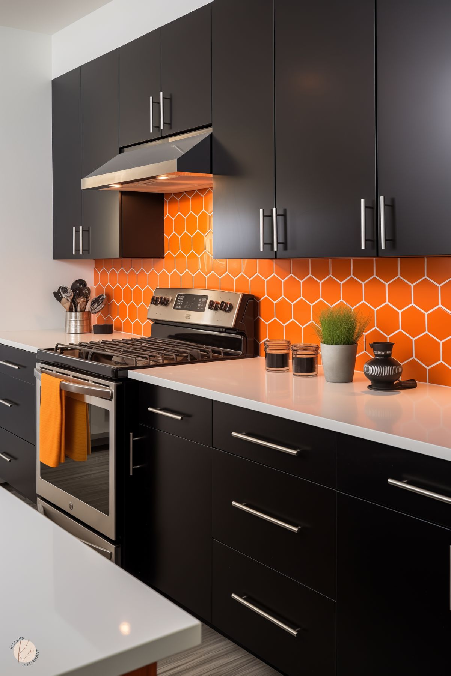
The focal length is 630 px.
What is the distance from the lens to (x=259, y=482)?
6.31ft

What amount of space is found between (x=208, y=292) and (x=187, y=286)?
32 centimetres

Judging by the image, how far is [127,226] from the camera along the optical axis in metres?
3.35

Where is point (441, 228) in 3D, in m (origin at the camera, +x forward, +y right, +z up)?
(1.78, 0.61, 0.31)

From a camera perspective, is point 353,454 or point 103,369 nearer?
point 353,454

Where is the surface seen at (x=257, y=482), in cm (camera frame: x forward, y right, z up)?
(193, 10, -45)

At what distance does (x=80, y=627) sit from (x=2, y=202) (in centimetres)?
351

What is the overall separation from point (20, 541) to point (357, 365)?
5.72 ft

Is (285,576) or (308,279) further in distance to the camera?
(308,279)

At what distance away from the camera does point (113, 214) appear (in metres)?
3.36

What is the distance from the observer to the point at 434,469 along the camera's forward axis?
1.43 metres

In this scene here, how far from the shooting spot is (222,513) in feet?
6.81

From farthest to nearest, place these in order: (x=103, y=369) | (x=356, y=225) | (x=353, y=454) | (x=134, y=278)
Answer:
(x=134, y=278) > (x=103, y=369) > (x=356, y=225) > (x=353, y=454)

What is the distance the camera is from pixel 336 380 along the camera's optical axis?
2.20 meters

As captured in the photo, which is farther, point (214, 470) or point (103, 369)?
point (103, 369)

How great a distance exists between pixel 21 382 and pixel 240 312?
4.24ft

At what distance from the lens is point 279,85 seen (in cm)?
227

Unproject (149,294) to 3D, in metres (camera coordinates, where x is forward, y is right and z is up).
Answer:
(3.63, -0.44, 0.25)

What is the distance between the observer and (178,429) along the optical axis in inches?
89.2

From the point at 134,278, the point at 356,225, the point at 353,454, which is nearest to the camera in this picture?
the point at 353,454

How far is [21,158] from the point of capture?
381 centimetres

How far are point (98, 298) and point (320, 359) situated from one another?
68.1 inches

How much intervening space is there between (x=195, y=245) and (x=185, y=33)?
100 cm
